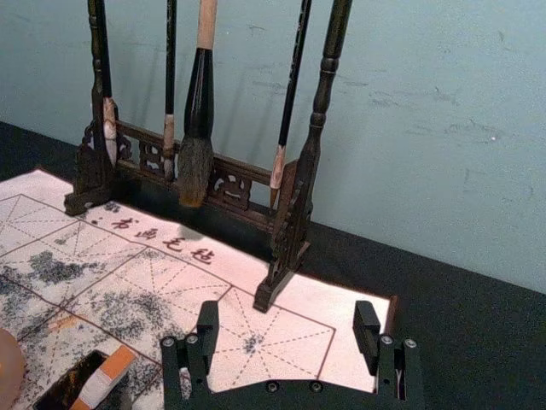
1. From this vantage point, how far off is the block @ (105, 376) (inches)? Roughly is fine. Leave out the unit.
6
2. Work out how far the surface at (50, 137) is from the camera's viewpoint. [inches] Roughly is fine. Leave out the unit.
23
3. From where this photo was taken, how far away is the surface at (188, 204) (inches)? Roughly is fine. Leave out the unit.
13
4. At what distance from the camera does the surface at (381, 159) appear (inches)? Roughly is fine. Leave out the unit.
15
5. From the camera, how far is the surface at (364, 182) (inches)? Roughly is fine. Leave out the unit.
16
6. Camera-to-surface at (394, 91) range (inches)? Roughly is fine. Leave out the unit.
14
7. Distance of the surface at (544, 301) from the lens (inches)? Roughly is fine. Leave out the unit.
14
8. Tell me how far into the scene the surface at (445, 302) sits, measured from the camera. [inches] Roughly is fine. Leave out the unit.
13
